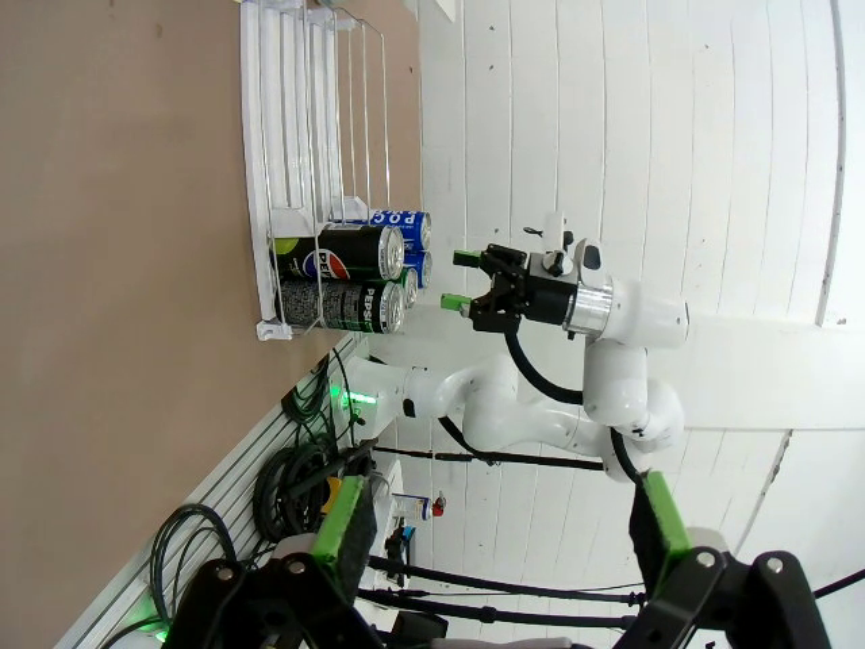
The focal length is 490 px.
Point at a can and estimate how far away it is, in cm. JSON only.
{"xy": [353, 250], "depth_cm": 47.3}
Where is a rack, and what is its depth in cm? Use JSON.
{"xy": [314, 68], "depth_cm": 54.1}
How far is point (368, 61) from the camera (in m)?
0.715
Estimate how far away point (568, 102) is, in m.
1.705
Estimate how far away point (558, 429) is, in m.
0.973
